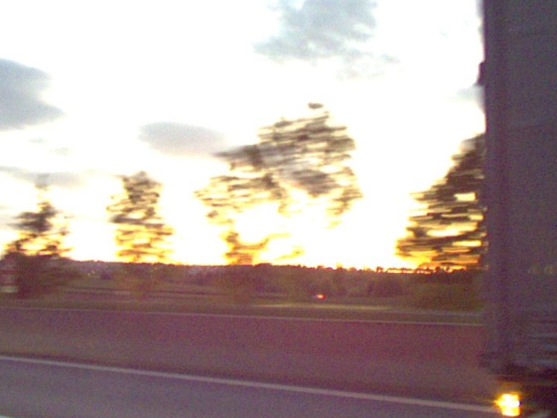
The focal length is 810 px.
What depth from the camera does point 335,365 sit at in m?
10.5

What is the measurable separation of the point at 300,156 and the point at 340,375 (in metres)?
30.0

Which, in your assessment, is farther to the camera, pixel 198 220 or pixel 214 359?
pixel 198 220

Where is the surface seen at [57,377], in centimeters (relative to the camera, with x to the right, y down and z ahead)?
(-323, 239, 1147)

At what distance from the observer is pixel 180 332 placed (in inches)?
481

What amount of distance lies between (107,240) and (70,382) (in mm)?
35693

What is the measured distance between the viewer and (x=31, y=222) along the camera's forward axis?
4885 centimetres

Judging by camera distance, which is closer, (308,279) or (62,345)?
(62,345)

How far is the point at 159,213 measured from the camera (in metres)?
45.4

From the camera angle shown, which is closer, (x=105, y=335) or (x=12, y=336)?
(x=105, y=335)

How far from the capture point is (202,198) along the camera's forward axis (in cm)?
3973

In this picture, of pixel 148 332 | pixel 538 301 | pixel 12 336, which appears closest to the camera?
pixel 538 301

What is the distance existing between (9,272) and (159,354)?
36.7 meters

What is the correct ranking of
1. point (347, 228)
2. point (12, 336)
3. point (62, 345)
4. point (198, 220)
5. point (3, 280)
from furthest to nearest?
point (3, 280)
point (198, 220)
point (347, 228)
point (12, 336)
point (62, 345)

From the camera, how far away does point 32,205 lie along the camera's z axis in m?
49.4

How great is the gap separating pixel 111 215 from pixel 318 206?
41.4ft

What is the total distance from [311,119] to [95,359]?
2570 centimetres

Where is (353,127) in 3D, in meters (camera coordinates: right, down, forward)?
(3.33, -3.60, 38.13)

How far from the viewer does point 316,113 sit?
37501mm

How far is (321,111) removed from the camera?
123ft

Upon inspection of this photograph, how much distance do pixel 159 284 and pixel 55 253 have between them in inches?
350

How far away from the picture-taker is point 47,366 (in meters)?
12.9

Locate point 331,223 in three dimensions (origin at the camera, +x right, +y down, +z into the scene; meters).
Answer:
(2.26, 0.65, 36.79)
